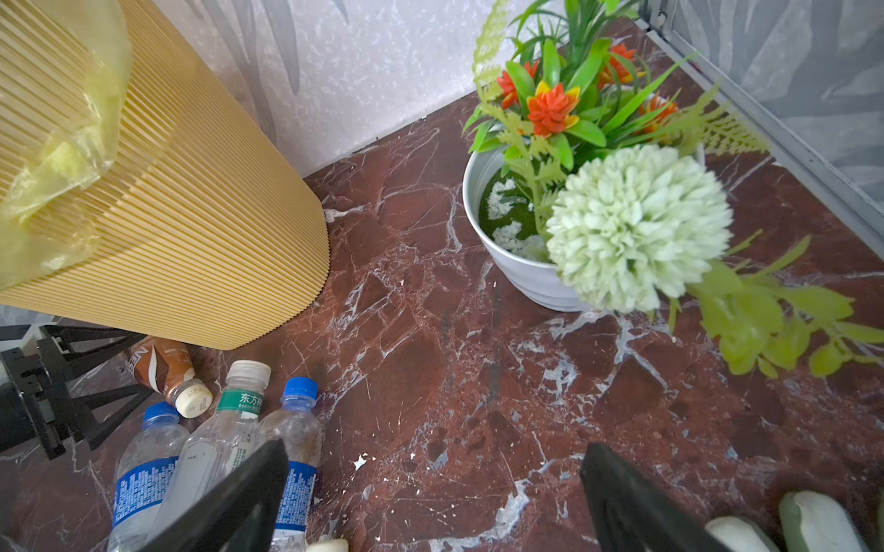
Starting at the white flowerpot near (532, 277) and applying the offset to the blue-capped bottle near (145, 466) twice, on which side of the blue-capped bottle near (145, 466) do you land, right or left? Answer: left
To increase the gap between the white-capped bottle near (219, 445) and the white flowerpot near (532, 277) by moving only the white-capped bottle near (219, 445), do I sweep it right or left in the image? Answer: left
